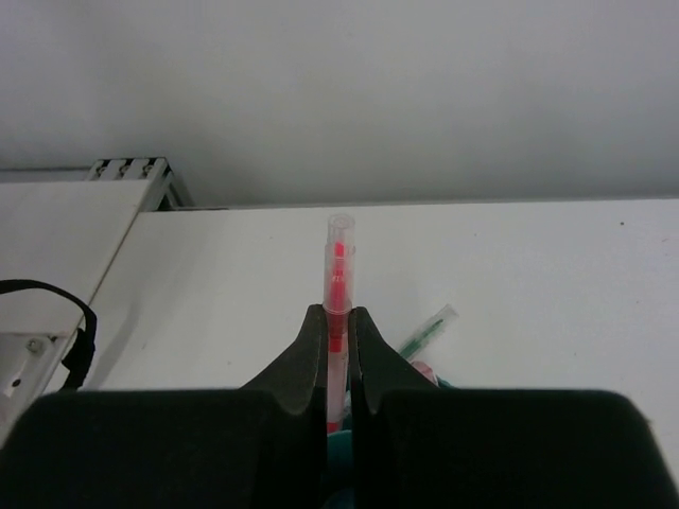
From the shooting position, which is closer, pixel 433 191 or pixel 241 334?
pixel 241 334

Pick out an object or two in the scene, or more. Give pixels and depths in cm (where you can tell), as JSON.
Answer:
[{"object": "container", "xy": [335, 442]}, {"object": "green pen", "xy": [425, 331], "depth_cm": 32.3}, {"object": "pink core", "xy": [337, 274]}]

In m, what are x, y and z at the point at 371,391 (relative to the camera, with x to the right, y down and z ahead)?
(0.005, 0.025, 0.078)

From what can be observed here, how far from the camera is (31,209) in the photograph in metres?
0.45

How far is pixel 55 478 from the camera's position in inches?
1.16

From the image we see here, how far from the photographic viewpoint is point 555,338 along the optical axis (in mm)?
310

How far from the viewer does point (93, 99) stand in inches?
18.01

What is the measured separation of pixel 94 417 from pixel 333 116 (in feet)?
1.49

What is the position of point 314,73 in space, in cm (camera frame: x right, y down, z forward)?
(-3.3, -18.7, 41.9)

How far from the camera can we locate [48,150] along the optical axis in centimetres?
51.3

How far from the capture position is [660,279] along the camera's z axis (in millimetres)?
336

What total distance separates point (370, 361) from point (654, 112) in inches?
18.93

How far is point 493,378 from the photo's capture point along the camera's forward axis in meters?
0.29

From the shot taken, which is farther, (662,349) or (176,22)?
(176,22)

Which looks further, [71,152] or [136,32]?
[71,152]

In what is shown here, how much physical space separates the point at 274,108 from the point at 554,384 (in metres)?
0.37

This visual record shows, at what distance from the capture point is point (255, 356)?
1.054 ft

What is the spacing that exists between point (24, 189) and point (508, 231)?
0.53 meters
